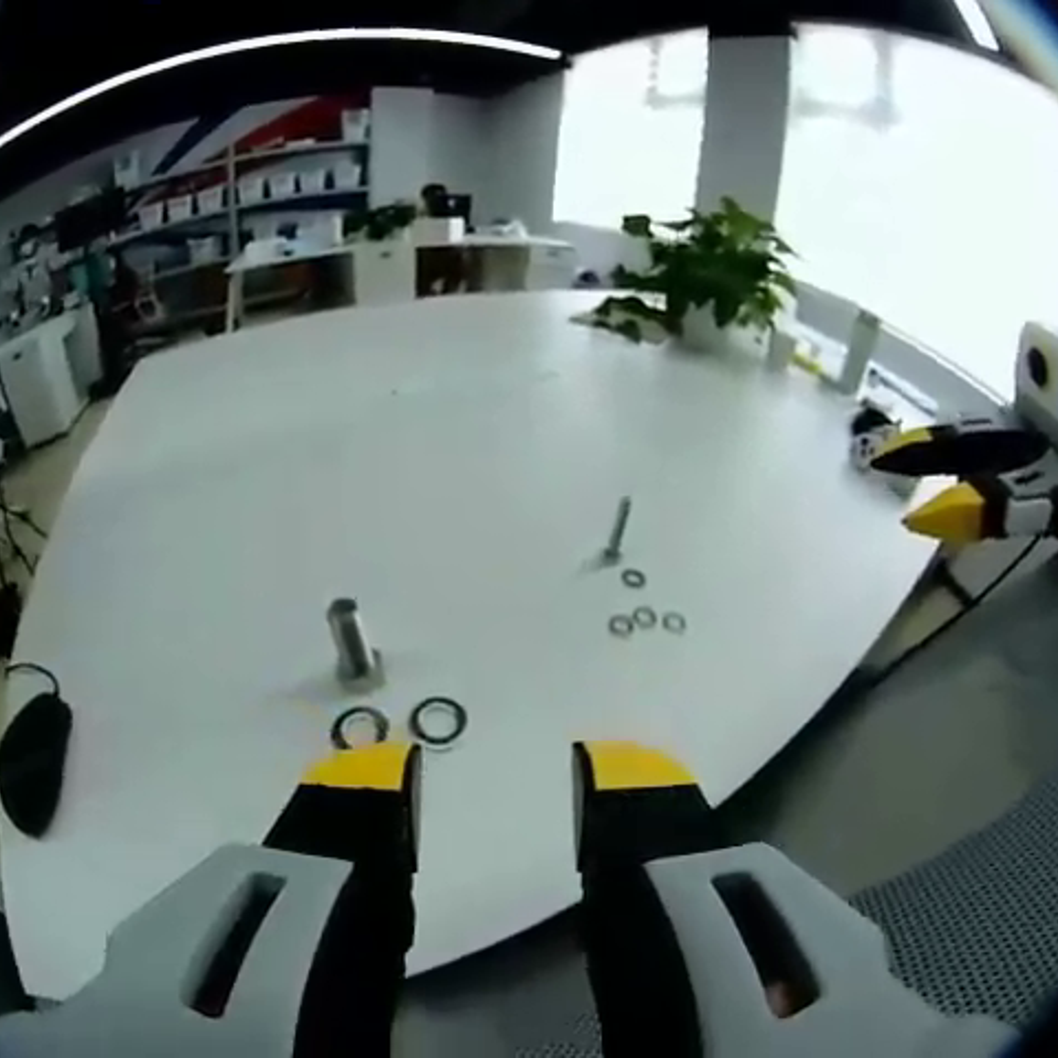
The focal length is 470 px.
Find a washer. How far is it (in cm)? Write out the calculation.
Position in the image: (452, 706)
Edges: (408, 721), (466, 721)
Size in pixels = 466 - 408 = 58 px
Physical size ≈ 3.4 cm
Depth = focal length * physical size / size in pixels = 470 * 3.4 / 58 = 27.6 cm
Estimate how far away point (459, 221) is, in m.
2.548
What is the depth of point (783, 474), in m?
0.503
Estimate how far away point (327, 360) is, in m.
0.707
